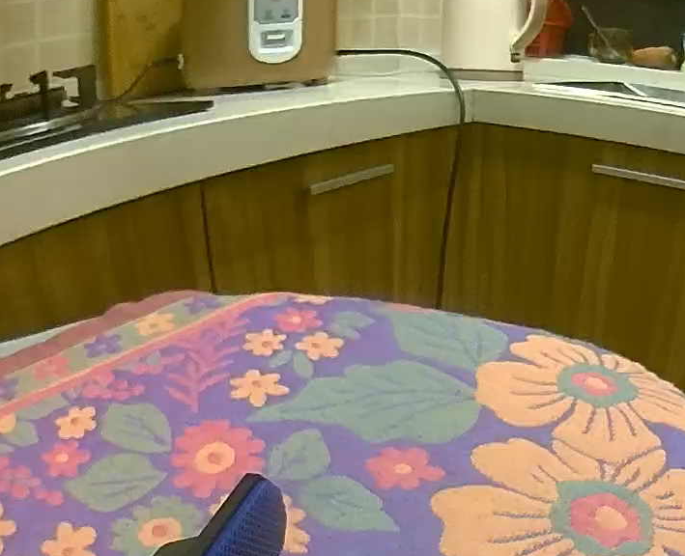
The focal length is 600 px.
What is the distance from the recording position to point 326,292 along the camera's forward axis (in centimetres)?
71.2

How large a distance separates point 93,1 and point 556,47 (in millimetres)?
1030

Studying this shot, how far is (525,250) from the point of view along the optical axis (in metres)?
0.841

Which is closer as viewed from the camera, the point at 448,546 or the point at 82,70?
the point at 448,546

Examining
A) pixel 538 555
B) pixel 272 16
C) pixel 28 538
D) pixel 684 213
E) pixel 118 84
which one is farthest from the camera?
pixel 118 84

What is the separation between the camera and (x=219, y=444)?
0.269 metres

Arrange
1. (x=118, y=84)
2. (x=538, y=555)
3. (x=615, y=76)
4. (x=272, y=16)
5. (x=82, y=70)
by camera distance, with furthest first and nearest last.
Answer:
(x=615, y=76), (x=118, y=84), (x=272, y=16), (x=82, y=70), (x=538, y=555)

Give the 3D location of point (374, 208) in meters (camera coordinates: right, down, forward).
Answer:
(0.038, -0.086, 0.735)

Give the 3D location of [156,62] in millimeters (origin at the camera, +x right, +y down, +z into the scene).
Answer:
(-319, -345, 898)

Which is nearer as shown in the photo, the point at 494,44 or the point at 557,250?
the point at 557,250

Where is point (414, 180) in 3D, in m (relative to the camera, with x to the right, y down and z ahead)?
(0.093, -0.130, 0.779)

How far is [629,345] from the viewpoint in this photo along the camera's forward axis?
76.9cm

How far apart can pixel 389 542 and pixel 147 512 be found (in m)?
0.105

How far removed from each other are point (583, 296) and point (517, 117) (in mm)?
274

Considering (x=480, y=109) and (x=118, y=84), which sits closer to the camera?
(x=480, y=109)

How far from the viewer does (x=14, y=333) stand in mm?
429

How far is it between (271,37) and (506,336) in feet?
2.133

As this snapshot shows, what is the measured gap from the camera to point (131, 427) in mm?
286

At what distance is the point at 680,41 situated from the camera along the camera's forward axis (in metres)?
1.089

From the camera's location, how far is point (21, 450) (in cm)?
27.3

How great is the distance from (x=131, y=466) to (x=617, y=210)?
0.679 metres

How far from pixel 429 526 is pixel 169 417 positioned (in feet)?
0.484

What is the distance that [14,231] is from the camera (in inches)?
15.86
